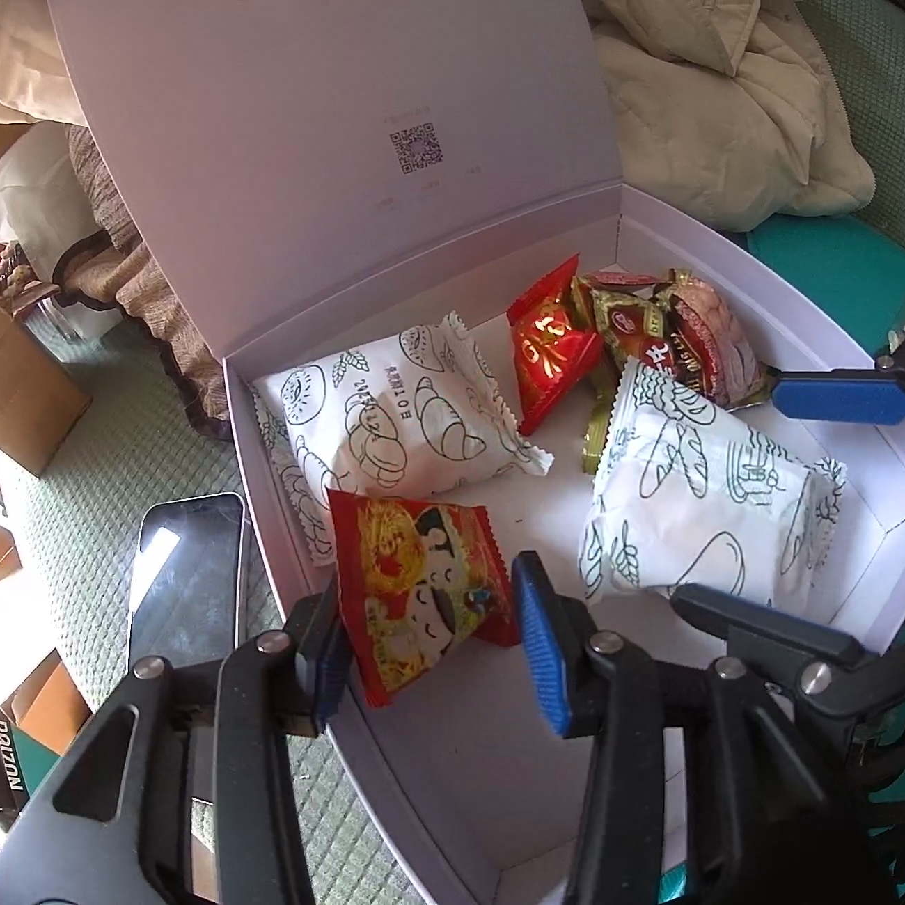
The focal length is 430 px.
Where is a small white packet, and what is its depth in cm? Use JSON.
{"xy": [410, 416], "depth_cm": 13.8}
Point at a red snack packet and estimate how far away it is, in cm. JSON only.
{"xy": [421, 570], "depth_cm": 11.2}
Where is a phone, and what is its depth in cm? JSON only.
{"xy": [193, 545], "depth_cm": 17.0}
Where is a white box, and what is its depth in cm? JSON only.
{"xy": [286, 224], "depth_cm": 14.0}
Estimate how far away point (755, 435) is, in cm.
11.0
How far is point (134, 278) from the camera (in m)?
0.200
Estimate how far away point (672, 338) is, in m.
0.138
